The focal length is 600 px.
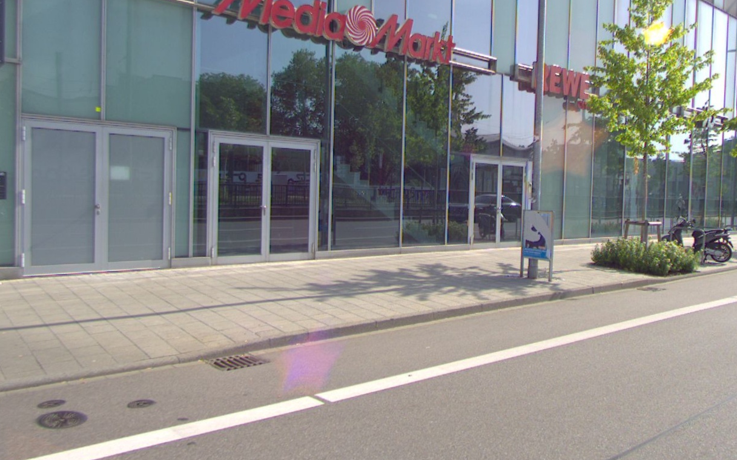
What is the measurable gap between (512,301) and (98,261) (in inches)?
265

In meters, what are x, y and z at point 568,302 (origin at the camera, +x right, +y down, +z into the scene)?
(3.13, 1.09, 9.30)

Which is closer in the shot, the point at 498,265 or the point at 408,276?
the point at 408,276

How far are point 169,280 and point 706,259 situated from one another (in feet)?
42.3

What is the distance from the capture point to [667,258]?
12853mm

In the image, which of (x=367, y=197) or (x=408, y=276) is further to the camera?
(x=367, y=197)

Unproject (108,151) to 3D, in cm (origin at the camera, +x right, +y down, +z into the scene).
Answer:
(-426, -125, 1004)

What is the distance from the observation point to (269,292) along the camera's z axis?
8894mm

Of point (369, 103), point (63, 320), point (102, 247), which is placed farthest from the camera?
point (369, 103)

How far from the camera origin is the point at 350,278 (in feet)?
33.7

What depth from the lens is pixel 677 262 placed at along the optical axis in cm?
1324

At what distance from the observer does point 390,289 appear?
946 centimetres

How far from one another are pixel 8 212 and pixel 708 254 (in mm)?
16329

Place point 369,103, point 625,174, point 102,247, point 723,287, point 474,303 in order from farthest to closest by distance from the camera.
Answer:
point 369,103 → point 625,174 → point 723,287 → point 102,247 → point 474,303

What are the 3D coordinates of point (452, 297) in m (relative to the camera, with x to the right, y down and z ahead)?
(1.26, 0.97, 9.02)

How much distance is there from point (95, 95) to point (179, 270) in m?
3.06

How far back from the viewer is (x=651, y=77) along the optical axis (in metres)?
13.5

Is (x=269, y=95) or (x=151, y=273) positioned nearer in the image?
(x=151, y=273)

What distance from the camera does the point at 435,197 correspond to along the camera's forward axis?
64.0 feet

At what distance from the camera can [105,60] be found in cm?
994

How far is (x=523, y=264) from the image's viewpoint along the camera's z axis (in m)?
12.7

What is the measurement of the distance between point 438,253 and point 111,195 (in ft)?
23.5

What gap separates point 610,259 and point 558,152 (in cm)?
489
